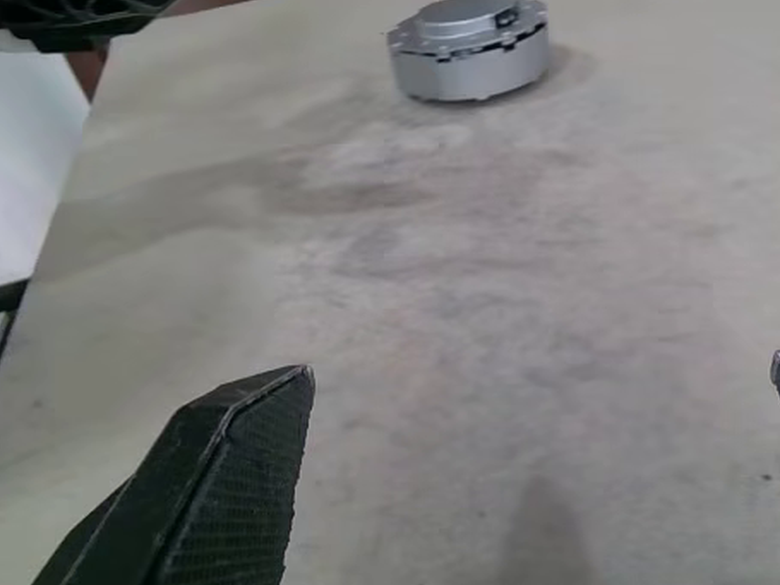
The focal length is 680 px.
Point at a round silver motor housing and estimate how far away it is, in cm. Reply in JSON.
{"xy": [468, 45], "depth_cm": 35.9}
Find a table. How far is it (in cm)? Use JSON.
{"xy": [666, 234], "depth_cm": 25.4}
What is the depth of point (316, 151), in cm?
36.9
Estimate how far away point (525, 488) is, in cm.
18.1
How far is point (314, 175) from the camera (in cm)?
34.8
